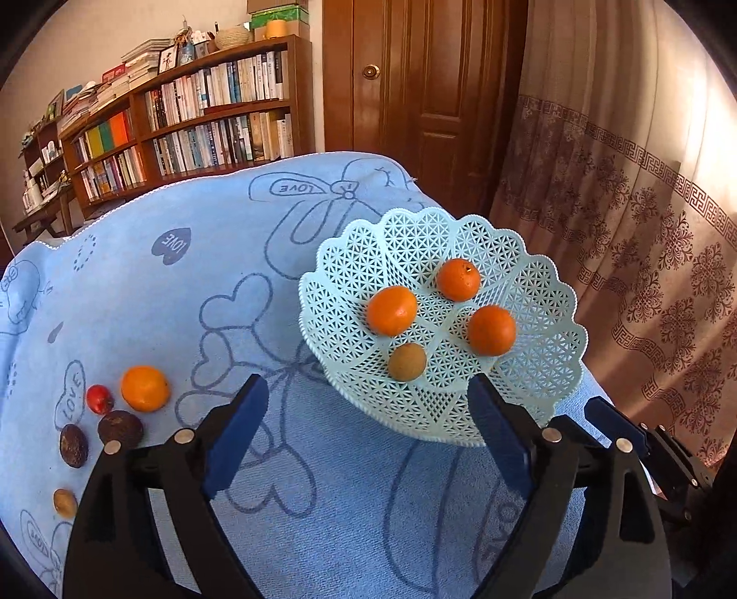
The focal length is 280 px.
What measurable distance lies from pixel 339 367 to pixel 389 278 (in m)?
0.116

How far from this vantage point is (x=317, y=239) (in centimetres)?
29.7

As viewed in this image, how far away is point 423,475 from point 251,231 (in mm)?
308

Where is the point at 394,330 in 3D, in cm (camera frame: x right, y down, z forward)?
(2.1, 2.1, 20.9)

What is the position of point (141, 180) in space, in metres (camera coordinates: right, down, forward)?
(-1.184, -0.641, 1.040)

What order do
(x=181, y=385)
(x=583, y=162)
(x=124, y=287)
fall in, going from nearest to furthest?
(x=181, y=385) → (x=124, y=287) → (x=583, y=162)

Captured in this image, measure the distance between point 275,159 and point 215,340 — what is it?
1.031m

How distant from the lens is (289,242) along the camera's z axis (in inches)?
11.64

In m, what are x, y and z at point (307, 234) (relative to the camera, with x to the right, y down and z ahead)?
(-0.063, -0.074, 0.303)

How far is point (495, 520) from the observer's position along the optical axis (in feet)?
0.409

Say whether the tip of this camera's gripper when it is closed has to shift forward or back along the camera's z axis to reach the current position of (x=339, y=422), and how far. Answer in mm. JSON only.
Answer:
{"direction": "forward", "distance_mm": 45}

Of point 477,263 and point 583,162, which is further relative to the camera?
point 583,162

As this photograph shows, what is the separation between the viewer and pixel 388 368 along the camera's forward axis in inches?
7.56

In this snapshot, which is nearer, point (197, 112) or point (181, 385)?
point (181, 385)

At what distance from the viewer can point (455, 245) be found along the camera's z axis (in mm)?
262

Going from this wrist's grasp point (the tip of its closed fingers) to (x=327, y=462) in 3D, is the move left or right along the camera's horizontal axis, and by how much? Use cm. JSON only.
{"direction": "left", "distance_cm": 2.4}

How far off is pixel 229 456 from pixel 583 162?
3.462 ft

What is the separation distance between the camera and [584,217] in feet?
2.368

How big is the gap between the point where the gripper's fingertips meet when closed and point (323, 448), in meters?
0.072

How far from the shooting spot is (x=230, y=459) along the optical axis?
7.1 centimetres

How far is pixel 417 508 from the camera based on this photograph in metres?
0.136

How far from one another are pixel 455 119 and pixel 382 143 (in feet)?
1.154

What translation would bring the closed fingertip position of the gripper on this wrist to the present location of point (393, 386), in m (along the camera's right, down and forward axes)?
(0.019, 0.023, 0.057)

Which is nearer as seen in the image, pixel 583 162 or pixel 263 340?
pixel 263 340

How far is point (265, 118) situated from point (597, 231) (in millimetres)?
1209

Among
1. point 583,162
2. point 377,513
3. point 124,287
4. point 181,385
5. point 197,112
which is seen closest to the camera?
point 377,513

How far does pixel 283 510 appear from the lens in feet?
0.434
